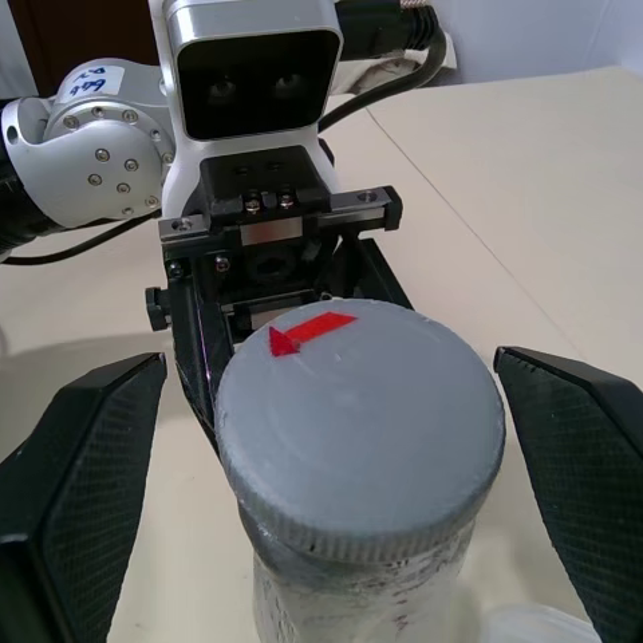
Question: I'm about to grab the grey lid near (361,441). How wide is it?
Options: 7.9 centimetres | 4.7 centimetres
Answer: 4.7 centimetres

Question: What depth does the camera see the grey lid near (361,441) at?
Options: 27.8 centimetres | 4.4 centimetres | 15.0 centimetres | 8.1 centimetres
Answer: 8.1 centimetres

